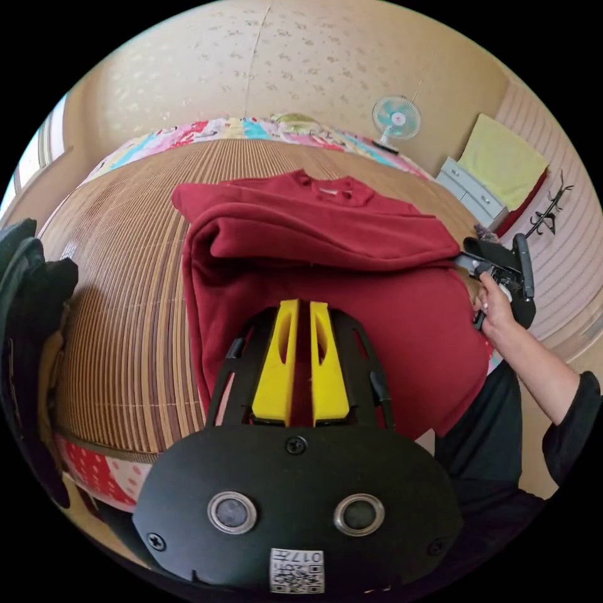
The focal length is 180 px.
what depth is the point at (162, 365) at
It's 9.4 in away.

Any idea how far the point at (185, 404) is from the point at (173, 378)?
My estimate is 1.9 in.

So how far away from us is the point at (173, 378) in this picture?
Somewhere near 9.3 in.

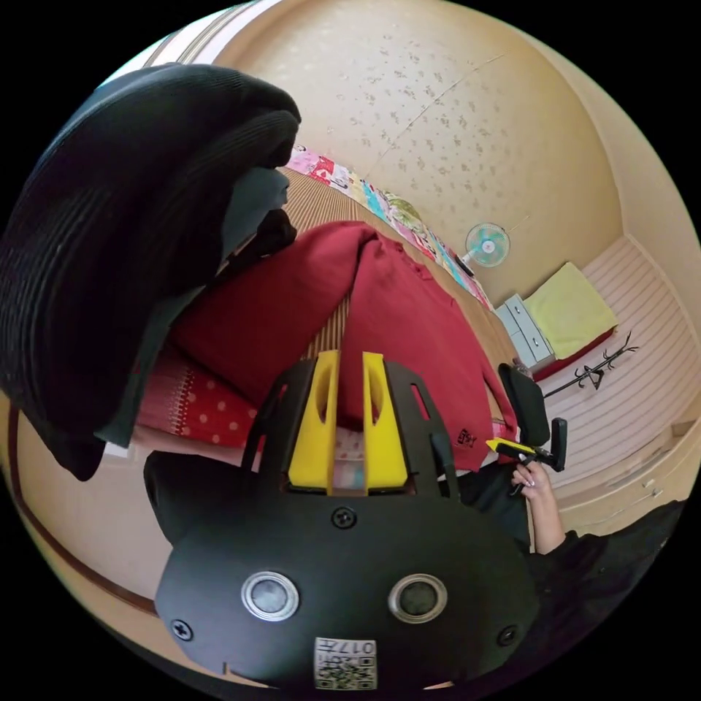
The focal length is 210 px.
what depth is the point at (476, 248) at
It's 97.6 in away.

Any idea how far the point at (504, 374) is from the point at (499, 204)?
My estimate is 120.6 in.

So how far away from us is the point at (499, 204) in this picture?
Somewhere near 89.0 in.

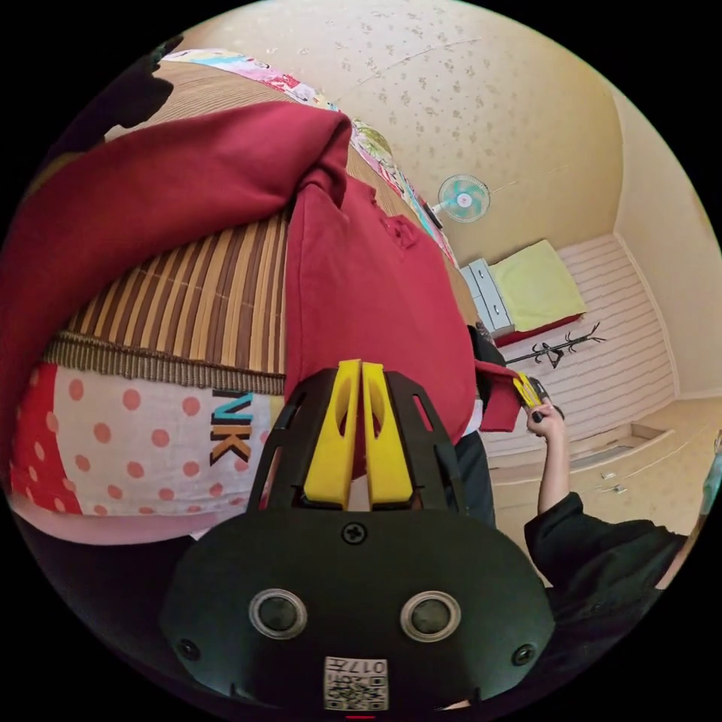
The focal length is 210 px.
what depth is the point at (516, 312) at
It's 132.3 in away.

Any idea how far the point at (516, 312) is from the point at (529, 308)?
My estimate is 10.6 in.

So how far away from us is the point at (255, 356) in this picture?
Somewhere near 8.7 in.

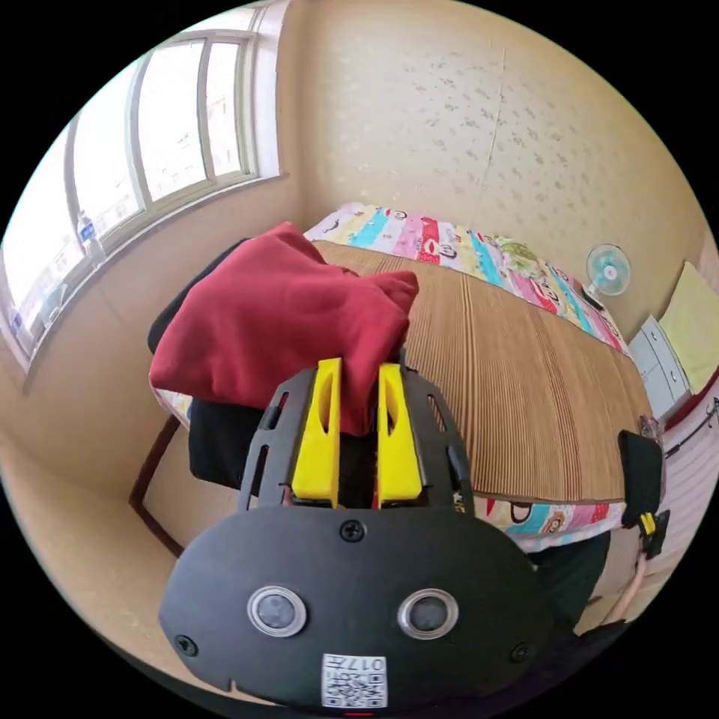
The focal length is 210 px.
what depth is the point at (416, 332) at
It's 35.7 in away.

